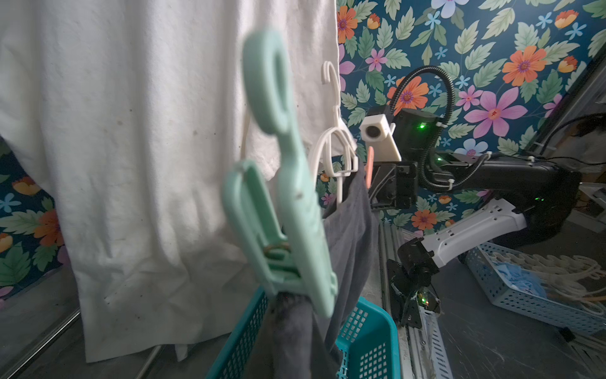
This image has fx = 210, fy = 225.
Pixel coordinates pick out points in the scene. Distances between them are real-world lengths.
The spot at pixel (527, 204) and the spot at pixel (488, 47) are 43.9cm apart.
Measured from the camera, the spot at pixel (82, 57) is 23.8cm away.
Relative to the camera, the spot at pixel (308, 349) sits at a depth of 6.4cm.
Of the spot at pixel (203, 220) and the spot at pixel (488, 47), the one farther from the camera is the spot at pixel (488, 47).
From the lens, the spot at pixel (489, 226) is about 44.4cm away.
Along the camera's viewing axis, the spot at pixel (98, 173) is 28.9cm out.
In camera coordinates, the spot at pixel (527, 204) has a depth of 41.7cm.
